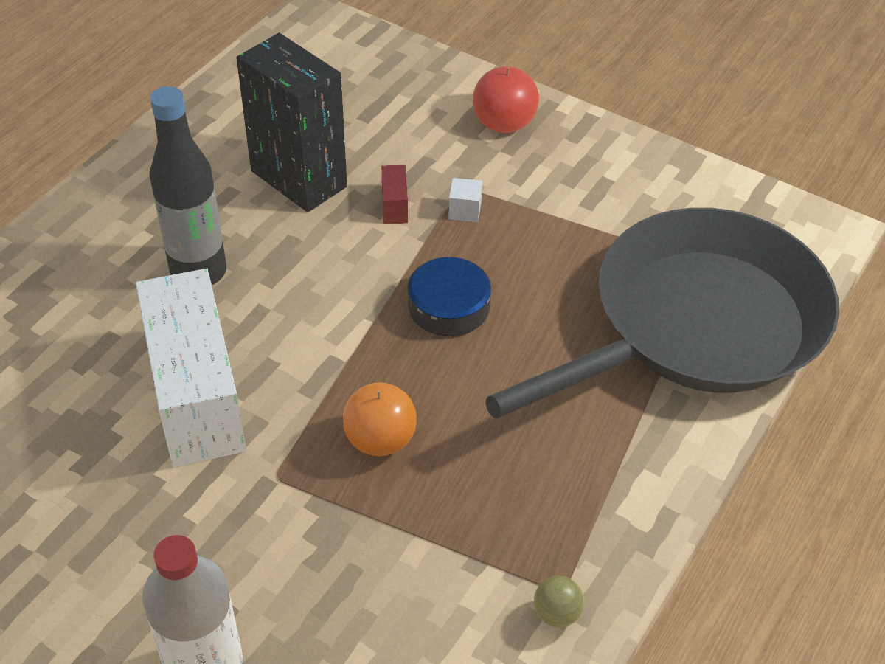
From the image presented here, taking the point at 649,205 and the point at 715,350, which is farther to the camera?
the point at 649,205

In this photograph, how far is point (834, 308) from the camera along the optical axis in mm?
1293

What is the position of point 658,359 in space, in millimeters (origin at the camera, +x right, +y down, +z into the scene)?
(216, 28, 1297)

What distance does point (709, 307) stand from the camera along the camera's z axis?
1.34 meters

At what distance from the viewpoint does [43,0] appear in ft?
9.94

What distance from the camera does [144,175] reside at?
1.47 m

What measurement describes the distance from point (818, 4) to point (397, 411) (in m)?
2.27

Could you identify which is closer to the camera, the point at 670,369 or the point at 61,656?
the point at 61,656

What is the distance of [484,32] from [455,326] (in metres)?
1.81

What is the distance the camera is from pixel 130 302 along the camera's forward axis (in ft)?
4.41

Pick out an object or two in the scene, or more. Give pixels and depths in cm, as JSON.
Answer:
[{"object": "block", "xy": [394, 194], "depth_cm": 140.5}, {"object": "box", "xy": [293, 120], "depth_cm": 134.3}]

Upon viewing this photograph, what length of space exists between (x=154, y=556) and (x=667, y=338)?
0.60 metres

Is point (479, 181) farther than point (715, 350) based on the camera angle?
Yes

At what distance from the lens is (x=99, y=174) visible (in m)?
1.47

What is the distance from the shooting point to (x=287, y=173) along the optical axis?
1.42 m

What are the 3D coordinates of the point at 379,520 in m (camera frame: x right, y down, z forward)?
(-0.057, 0.171, 1.174)

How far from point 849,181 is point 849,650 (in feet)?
3.53

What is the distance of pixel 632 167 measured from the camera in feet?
4.90
